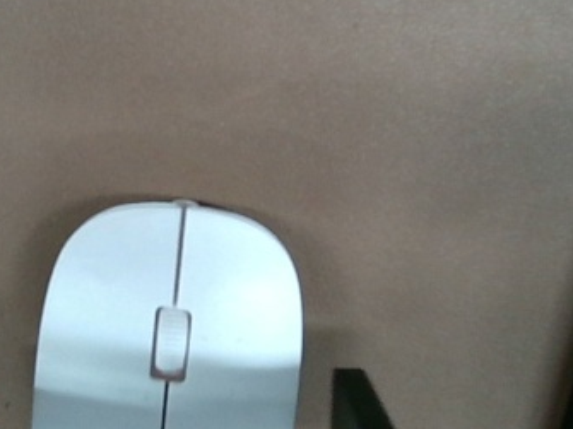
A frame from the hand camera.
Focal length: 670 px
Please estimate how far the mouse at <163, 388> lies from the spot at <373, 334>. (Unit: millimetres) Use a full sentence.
The direct distance between the mouse at <163, 388> and the spot at <373, 334> works out to 52 millimetres.
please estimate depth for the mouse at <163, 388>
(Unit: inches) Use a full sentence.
The mouse at <163, 388> is at a depth of 5 inches.
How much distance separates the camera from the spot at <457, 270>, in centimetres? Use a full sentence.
The camera is separated from the spot at <457, 270> by 16 centimetres.
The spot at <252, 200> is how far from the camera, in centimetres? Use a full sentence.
The distance between the lens and the spot at <252, 200> is 15 centimetres.
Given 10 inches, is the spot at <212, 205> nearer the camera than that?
Yes.
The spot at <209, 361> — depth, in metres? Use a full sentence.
The estimated depth of the spot at <209, 361> from the camera is 0.14 metres.
